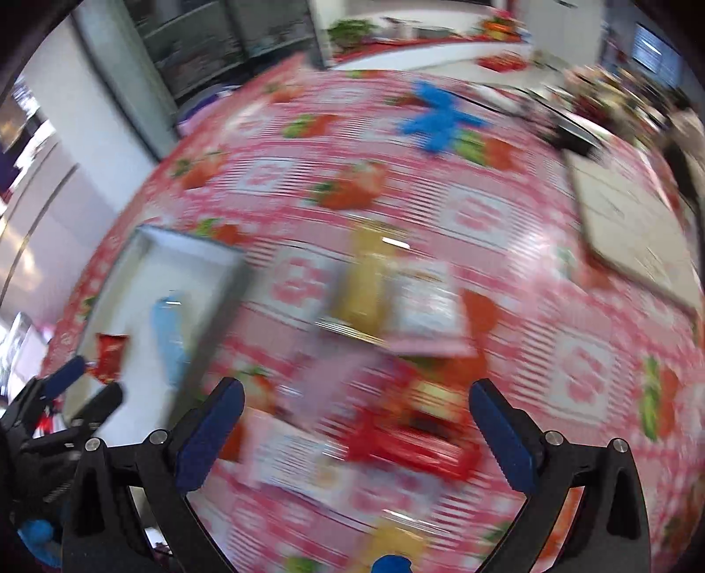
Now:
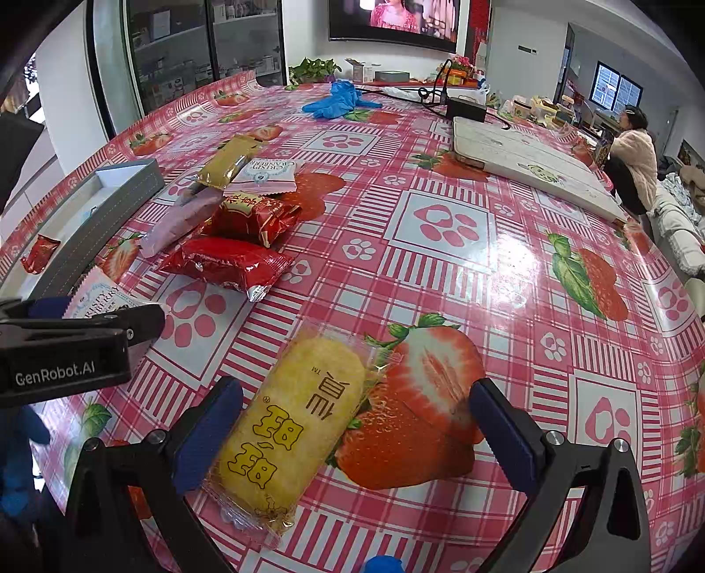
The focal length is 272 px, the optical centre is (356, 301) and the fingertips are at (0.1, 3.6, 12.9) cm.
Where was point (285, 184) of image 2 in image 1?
[457, 342]
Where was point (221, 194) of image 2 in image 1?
[379, 351]
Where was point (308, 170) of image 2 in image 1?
[460, 285]
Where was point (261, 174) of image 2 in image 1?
[427, 324]
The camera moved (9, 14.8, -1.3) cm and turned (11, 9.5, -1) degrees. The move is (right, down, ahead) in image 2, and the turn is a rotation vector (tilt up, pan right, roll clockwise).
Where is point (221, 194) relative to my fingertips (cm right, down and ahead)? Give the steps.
In image 1: (379, 351)
Lens distortion: too large to triangulate
Estimated depth ≈ 18.2 cm
Right of the camera ≈ -10.5 cm
Down from the camera ≈ -8.3 cm
From the fingertips = (right, down, depth) − fingertips = (-10.5, -8.3, 18.2) − (0.1, 3.6, 12.9) = (-10.6, -11.9, 5.3) cm
Between the fingers? no
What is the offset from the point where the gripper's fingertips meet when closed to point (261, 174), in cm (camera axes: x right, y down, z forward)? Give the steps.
In image 1: (427, 324)
Lens distortion: too large to triangulate
Estimated depth ≈ 18.7 cm
Right of the camera ≈ -7.4 cm
Down from the camera ≈ -9.9 cm
From the fingertips = (right, down, depth) − fingertips = (-7.4, -9.9, 18.7) − (0.1, 3.6, 12.9) = (-7.5, -13.5, 5.8) cm
Between the fingers? no
